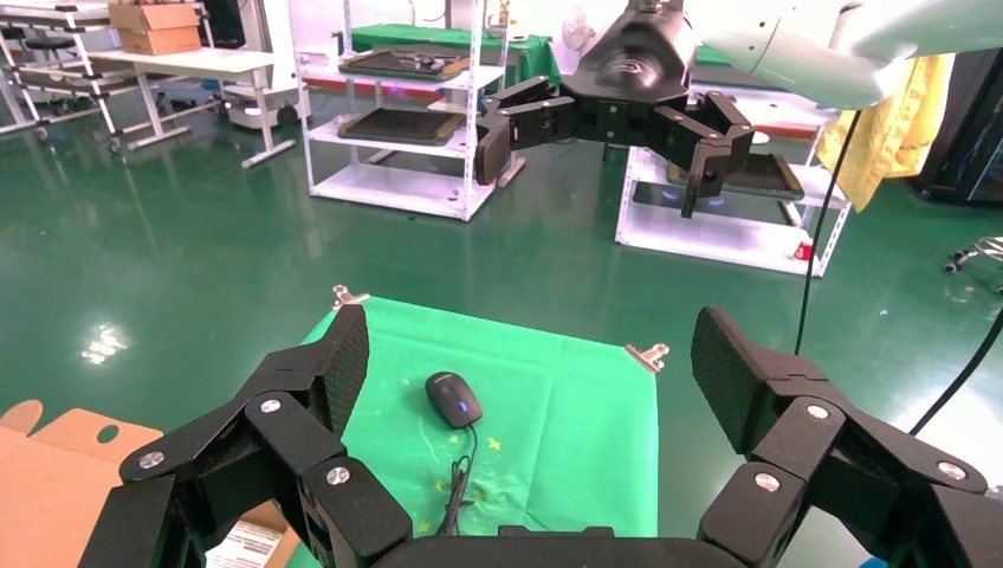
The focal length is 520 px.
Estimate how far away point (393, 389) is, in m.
0.770
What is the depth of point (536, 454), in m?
0.688
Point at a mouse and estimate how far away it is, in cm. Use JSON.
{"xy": [451, 395], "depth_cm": 72.1}
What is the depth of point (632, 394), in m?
0.791
